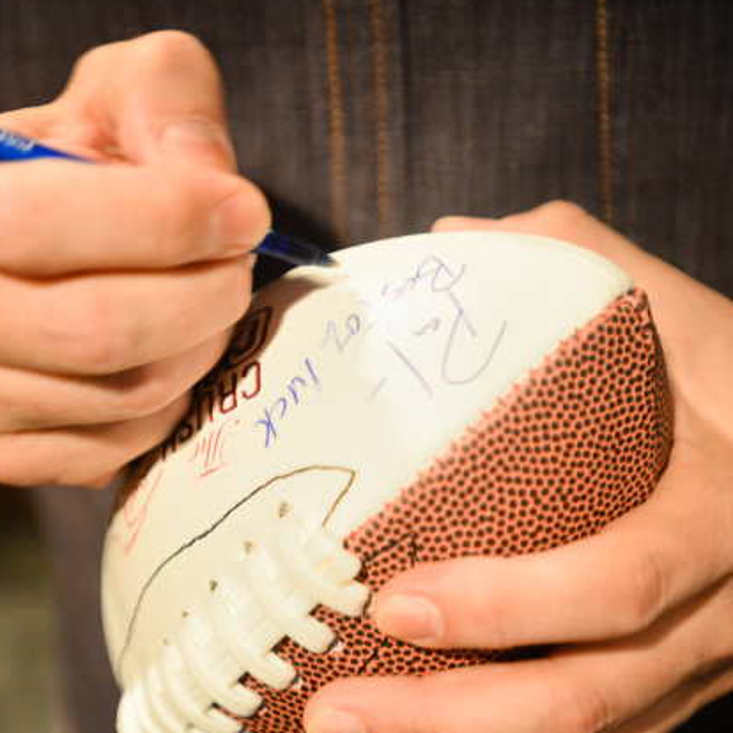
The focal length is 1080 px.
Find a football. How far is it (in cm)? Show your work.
Pixel: (363, 482)
Endpoints: (119, 716), (602, 259)
Apparent size = √((602 - 119)² + (716 - 259)²) = 665 px
True size ≈ 15.8 cm
Distance from the camera = focal length × true size / apparent size = 1080 × 15.8 / 665 = 25.7 cm
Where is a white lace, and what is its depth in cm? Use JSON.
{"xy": [238, 647], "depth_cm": 25.6}
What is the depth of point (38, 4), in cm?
28.7
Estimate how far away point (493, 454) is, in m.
0.247
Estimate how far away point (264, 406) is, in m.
0.264
